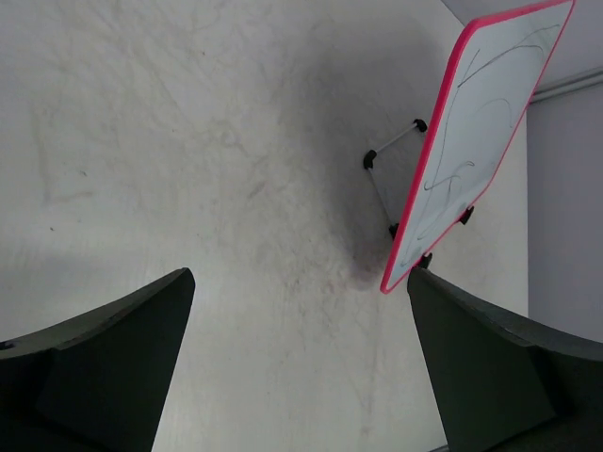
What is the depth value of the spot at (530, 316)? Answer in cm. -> 80.3 centimeters or so.
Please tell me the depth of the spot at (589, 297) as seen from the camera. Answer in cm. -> Estimated at 73.7 centimeters.
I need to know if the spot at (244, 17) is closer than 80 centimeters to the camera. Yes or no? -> Yes.
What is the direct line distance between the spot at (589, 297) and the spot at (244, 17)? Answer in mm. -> About 815 millimeters, straight-line.
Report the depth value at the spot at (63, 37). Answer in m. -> That's 0.250 meters.
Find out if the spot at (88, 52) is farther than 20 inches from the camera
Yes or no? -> No.
